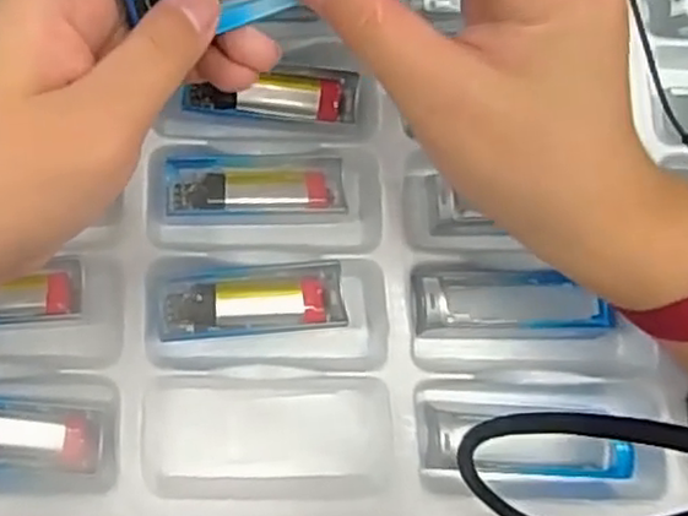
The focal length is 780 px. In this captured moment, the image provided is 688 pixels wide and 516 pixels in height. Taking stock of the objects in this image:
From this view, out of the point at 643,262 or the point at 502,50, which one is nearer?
the point at 502,50

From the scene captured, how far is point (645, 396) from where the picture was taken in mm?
367

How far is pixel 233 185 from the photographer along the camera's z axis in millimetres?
340

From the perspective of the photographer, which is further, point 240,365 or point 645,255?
point 240,365

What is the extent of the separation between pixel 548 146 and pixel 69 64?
0.147 metres

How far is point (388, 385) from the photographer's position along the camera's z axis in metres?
0.340

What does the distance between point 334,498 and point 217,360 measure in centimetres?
7.2

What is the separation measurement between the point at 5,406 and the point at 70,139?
0.154 meters

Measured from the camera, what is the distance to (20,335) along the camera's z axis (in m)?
0.334

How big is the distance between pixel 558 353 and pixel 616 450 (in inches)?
1.71

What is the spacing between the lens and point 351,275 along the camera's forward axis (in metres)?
0.362

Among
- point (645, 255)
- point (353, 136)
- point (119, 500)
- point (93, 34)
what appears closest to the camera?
point (93, 34)

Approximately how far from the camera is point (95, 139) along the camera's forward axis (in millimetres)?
215

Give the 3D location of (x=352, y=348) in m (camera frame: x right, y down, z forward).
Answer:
(0.000, 0.038, 0.357)

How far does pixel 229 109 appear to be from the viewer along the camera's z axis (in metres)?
0.346

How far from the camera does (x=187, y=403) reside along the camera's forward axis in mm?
343

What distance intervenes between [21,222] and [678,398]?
0.915 ft

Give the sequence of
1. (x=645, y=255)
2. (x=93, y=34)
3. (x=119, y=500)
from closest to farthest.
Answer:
(x=93, y=34)
(x=645, y=255)
(x=119, y=500)

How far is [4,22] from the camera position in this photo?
21.0 cm

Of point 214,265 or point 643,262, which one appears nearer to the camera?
point 643,262

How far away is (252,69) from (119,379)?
5.58 inches

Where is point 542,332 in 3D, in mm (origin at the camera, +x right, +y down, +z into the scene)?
(80, 29, 362)

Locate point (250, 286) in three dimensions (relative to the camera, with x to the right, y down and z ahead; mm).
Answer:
(-42, 11, 336)
